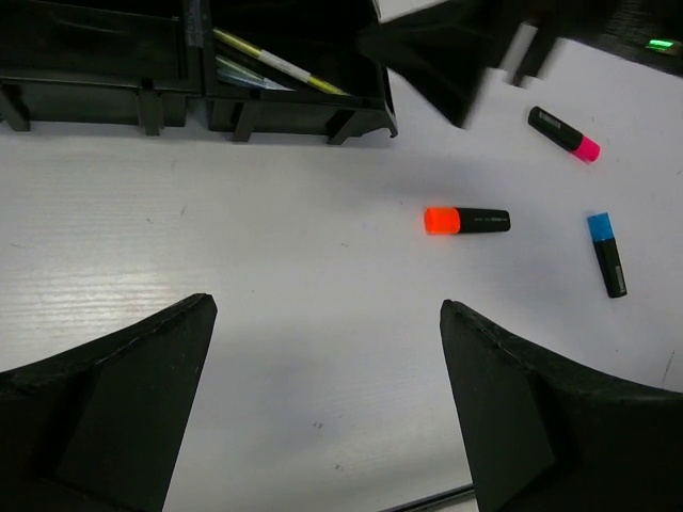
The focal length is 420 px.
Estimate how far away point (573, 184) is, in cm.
51.9
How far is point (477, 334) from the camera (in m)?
0.109
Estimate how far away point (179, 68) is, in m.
0.354
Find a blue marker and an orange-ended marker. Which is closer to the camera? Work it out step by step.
Blue marker: pixel (599, 223), depth ≈ 50.8 cm
Orange-ended marker: pixel (442, 219), depth ≈ 41.8 cm
Compare the depths: 41.8 < 50.8
Closer to the camera: orange-ended marker
